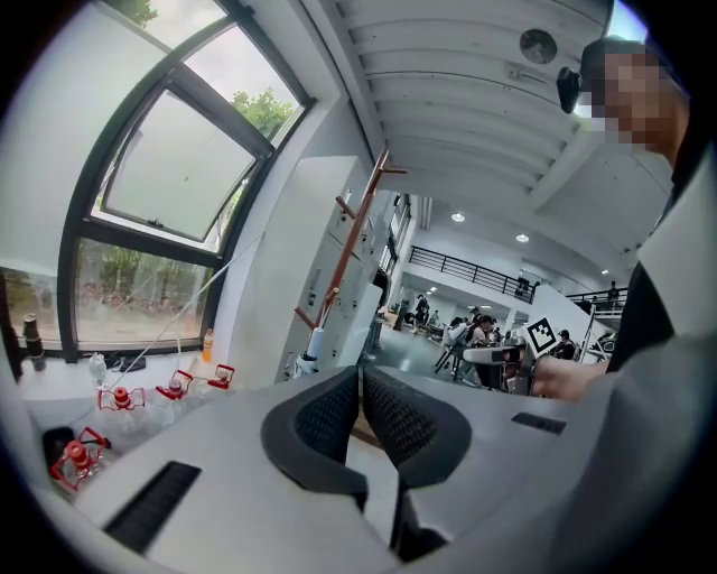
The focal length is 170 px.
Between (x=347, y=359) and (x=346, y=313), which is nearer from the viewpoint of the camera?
(x=346, y=313)

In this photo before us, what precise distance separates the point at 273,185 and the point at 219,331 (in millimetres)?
1072

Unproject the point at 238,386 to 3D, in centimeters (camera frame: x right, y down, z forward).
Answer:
(-76.8, 64.0, 84.4)

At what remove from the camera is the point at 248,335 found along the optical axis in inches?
33.61

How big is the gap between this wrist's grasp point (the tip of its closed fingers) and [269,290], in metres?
0.87

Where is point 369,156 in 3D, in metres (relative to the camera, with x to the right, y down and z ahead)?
(0.120, -1.590, 1.790)

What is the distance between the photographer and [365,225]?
3.800ft

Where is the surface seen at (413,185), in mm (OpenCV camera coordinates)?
(787, -1445, 2181)

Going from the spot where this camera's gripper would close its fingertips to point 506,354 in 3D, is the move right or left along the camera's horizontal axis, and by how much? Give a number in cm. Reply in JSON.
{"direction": "right", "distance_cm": 27.8}

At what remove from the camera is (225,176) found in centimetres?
90.8

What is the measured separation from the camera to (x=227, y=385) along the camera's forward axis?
29.04 inches

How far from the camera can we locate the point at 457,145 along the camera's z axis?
1424mm

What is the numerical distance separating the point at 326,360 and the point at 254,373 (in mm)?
615

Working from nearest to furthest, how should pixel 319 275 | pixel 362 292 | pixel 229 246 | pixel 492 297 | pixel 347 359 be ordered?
pixel 319 275 → pixel 229 246 → pixel 362 292 → pixel 347 359 → pixel 492 297

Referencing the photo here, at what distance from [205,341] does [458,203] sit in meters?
3.04

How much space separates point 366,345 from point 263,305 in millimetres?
2058

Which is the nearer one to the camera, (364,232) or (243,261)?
(243,261)

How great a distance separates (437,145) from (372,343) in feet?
10.02

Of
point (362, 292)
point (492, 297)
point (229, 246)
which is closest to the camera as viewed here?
point (229, 246)

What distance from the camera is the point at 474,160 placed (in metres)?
1.52

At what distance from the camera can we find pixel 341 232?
91.9 cm

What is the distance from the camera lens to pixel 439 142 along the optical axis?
1.50 m

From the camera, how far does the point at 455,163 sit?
5.566 feet

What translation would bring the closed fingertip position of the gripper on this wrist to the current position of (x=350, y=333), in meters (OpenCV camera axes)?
(-0.102, 0.431, 1.552)

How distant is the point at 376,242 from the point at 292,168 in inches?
35.76

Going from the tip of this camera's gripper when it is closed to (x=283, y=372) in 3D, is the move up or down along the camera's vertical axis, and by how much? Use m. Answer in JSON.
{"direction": "down", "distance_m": 0.425}

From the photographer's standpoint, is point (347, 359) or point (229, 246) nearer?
point (229, 246)
